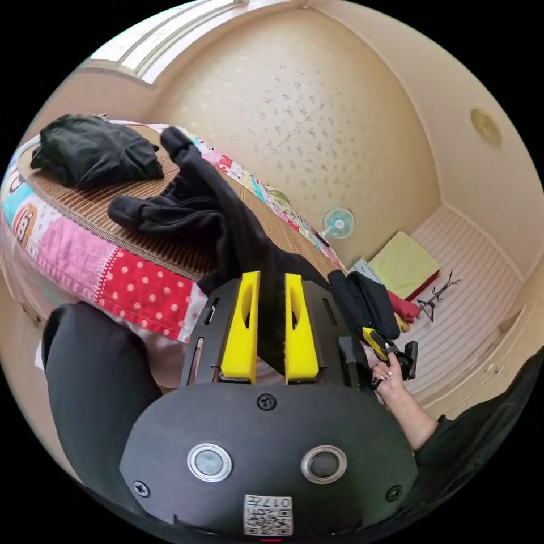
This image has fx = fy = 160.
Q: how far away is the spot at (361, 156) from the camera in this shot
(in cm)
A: 185.1 centimeters
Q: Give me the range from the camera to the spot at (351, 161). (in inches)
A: 75.9 inches
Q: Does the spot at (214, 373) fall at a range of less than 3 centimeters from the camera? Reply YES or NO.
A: NO
